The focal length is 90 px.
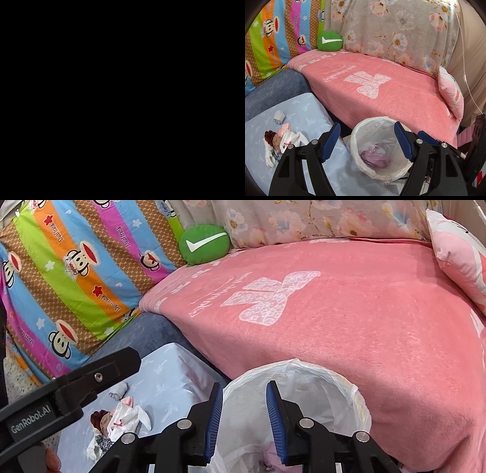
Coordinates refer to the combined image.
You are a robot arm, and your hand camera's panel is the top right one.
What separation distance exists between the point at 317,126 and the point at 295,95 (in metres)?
0.474

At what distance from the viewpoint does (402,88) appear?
522mm

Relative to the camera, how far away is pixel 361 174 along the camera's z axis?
0.208m

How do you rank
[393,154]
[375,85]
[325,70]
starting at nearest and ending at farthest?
[393,154]
[375,85]
[325,70]

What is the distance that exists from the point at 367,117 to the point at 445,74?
68.1cm

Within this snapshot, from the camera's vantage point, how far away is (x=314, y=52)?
2.854 ft

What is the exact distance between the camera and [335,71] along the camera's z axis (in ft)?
1.864

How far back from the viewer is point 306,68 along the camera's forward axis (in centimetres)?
57.5

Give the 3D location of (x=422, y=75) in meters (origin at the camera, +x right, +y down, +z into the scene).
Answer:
(0.519, -0.220, 0.748)

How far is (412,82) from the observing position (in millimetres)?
604

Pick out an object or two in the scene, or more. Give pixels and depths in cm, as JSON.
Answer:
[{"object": "lined bin", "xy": [359, 128], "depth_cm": 32.7}]

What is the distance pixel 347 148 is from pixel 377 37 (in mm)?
950

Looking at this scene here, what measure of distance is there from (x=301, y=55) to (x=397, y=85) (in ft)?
3.293

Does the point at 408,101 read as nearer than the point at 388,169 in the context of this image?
No

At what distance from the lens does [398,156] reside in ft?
1.124

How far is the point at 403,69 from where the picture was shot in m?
0.753

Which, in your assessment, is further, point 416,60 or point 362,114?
point 416,60

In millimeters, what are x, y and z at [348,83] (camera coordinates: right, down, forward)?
(-98, -81, 475)
